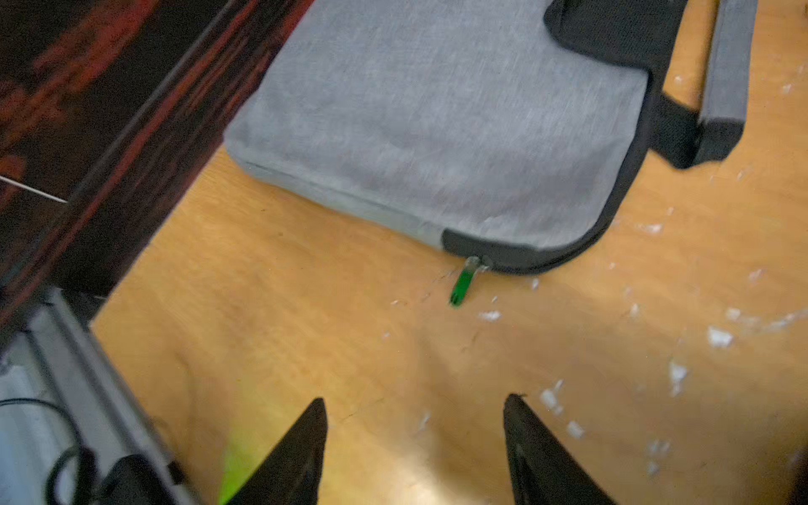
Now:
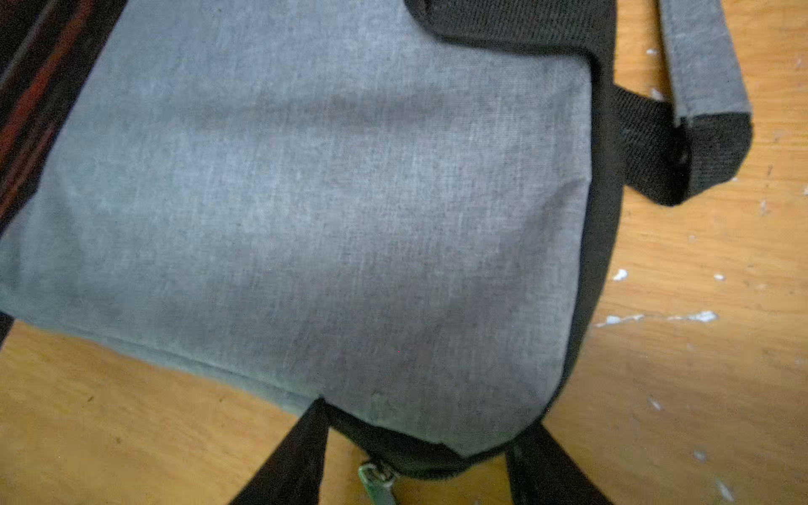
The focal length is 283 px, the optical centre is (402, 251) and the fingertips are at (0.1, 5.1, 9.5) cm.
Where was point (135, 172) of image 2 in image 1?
[336, 89]
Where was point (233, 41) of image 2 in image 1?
[421, 19]
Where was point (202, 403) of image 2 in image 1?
[339, 223]
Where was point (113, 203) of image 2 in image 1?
[317, 105]
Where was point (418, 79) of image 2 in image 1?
[542, 66]
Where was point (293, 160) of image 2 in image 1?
[453, 97]
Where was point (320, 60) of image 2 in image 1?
[480, 43]
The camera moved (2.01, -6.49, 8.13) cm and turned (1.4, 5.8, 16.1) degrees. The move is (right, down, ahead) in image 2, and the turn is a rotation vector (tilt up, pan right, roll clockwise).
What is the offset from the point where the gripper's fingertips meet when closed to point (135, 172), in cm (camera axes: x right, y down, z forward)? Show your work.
Same point in image 1: (336, 89)
Lens distortion: small
Without the rotation = (336, 89) rotated by (-1.4, -5.8, -16.1) degrees = (263, 121)
Parallax in x = 263 - 135 = 128 px
Pixels from centre = 263 - 402 = -139 px
Depth = (focal length * move right - pixels from centre * move ahead) / parallax = (283 * 2.01 - (-139) * 8.13) / 128 = (568.83 - (-1130.07)) / 128 = 1698.9 / 128 = 13.3 cm
Right of the camera ≈ -12.6 cm
Down from the camera ≈ -3.5 cm
Offset = (right, down, depth) - fingertips = (-12.6, -3.5, 13.3) - (0.1, 5.1, 9.5) = (-12.7, -8.6, 3.8) cm
Between the fingers? no
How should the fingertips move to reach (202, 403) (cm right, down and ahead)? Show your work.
Same point in image 1: (339, 223)
Lens distortion: small, but non-square pixels can throw off triangulation
Depth by eye ≈ 13.3 cm
Right of the camera ≈ -9.4 cm
Down from the camera ≈ 6.7 cm
Offset = (right, down, depth) - fingertips = (-9.4, 6.7, 13.3) - (0.1, 5.1, 9.5) = (-9.5, 1.6, 3.8) cm
Between the fingers? no
